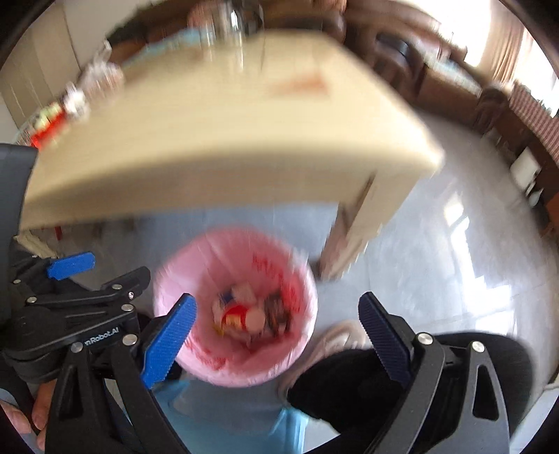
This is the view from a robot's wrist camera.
From the viewpoint of this photo, pixel (269, 117) is 204 millimetres away.
From the viewpoint of this photo, pixel (326, 127) is 195 millimetres away.
From the viewpoint of this photo, pixel (246, 239) is 370 millimetres away.
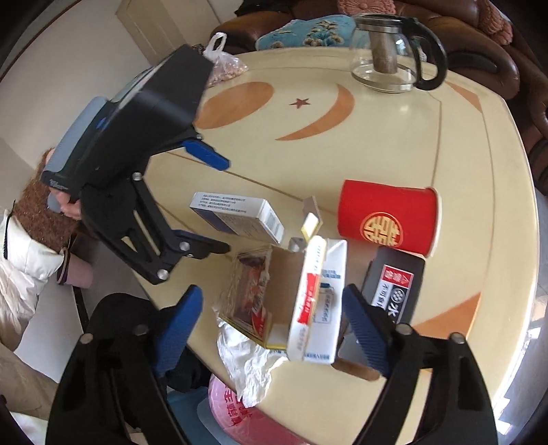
From the viewpoint of this photo, pixel (322, 61) is 401 millimetres away.
From the viewpoint of this photo, pixel (414, 218) is 132 millimetres away.
From the viewpoint of this photo, pixel (254, 354) is 167 millimetres away.
